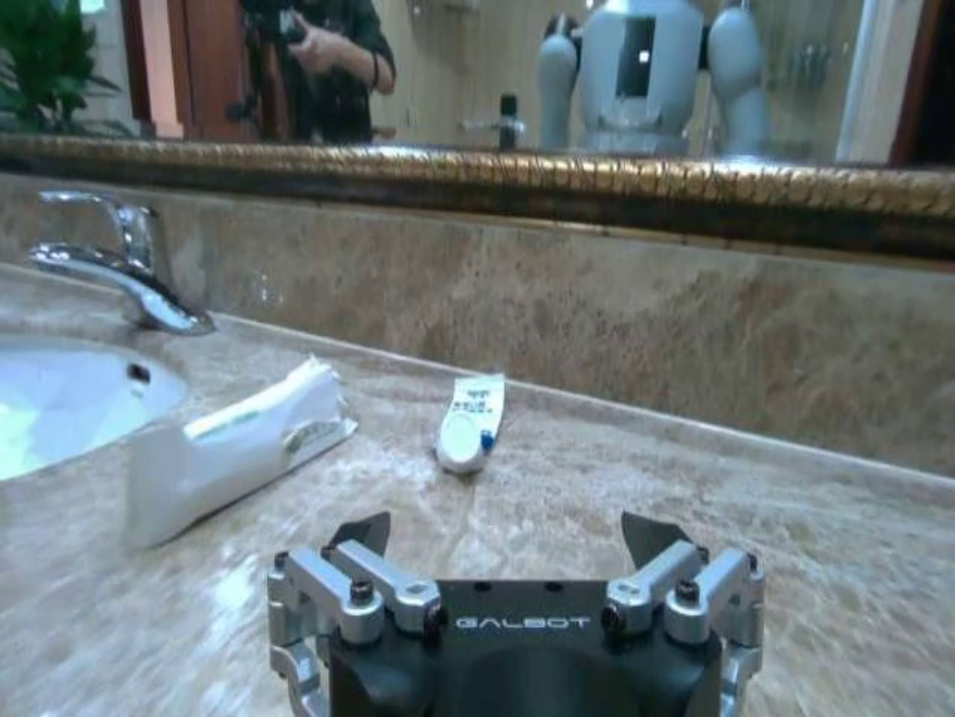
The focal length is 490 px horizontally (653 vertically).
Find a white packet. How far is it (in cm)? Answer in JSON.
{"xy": [224, 444], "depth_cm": 29.7}
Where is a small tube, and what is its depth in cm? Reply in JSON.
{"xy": [469, 423], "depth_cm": 35.0}
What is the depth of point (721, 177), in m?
0.409
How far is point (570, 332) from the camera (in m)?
0.489
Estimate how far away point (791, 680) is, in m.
0.221
